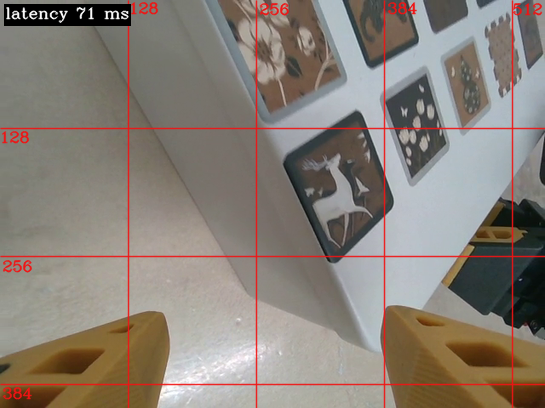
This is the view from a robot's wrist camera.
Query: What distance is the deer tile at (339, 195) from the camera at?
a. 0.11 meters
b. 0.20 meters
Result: a
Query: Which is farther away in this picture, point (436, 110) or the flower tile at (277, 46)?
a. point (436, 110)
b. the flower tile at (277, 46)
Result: a
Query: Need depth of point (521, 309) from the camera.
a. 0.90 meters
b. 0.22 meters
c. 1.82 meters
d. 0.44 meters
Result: b
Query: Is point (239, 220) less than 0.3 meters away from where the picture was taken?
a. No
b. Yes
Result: b
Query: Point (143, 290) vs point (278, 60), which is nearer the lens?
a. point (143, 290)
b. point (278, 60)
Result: b
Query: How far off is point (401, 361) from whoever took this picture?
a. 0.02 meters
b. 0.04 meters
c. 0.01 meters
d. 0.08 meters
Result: d
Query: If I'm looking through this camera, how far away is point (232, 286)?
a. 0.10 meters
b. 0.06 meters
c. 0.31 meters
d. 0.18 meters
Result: d
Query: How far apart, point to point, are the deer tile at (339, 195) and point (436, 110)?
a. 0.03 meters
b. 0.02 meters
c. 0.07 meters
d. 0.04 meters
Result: c
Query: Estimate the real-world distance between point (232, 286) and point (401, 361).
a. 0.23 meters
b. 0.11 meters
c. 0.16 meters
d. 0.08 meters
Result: b
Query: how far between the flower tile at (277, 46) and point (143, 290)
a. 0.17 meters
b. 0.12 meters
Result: b
